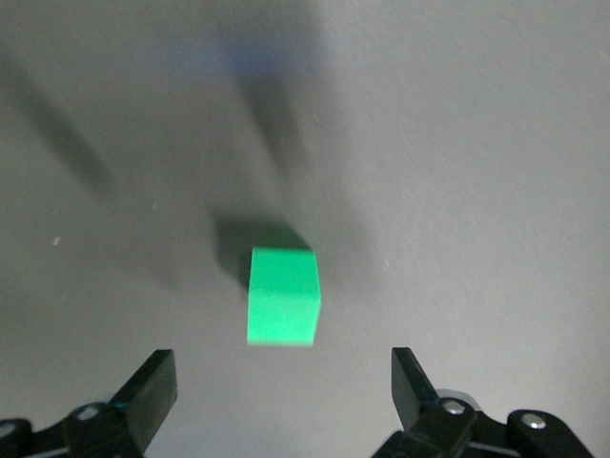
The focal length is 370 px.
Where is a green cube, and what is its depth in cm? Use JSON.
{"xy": [284, 296], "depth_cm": 18.1}
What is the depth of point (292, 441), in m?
0.33
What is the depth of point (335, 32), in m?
0.14
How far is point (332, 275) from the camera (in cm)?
21.7
